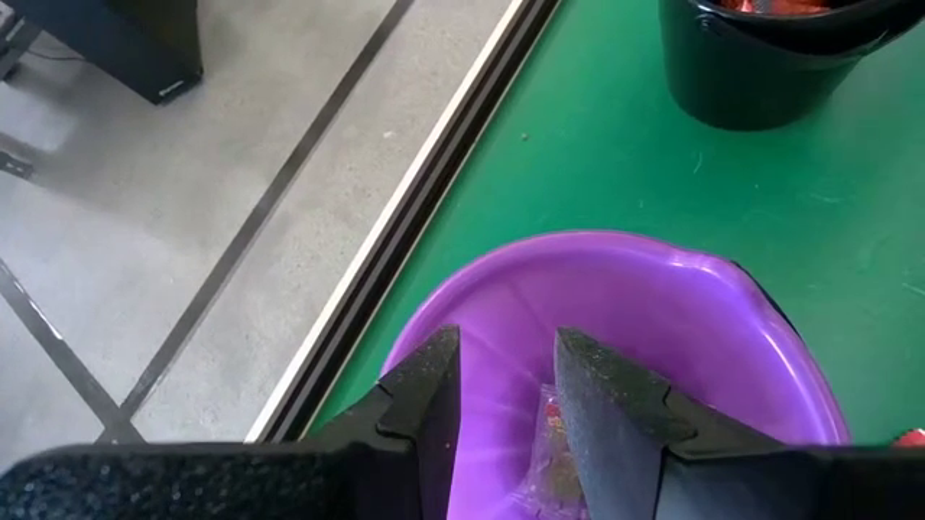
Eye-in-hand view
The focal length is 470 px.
Horizontally, the gripper falls on this side of the purple cup near (656, 296) in the photo: left
As the camera sees it, getting the purple cup near (656, 296) to the black cup near (756, 65) takes a move of 0.073 metres to the right, 0.119 metres up and 0.049 metres forward.
